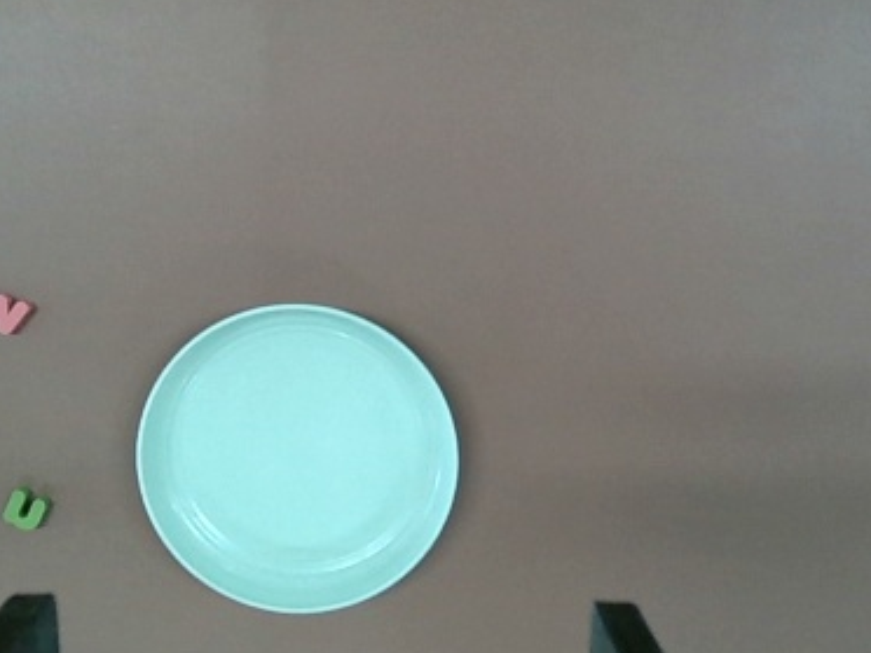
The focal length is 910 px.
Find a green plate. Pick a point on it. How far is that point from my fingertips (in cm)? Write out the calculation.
Where the fingertips would meet: at (332, 621), depth ≈ 16.4 cm
Green plate: at (298, 457), depth ≈ 57.9 cm
Forward = object depth − fingertip depth = 57.9 − 16.4 = 41.5 cm
Right of the fingertips ≈ -4.9 cm
Down from the fingertips ≈ 4.6 cm
Total distance = √(forward² + right² + down²) = √(41.5² + (-4.9)² + 4.6²) = 42.0 cm
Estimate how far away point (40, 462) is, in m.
0.588
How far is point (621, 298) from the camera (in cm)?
56.6
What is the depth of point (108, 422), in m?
0.584
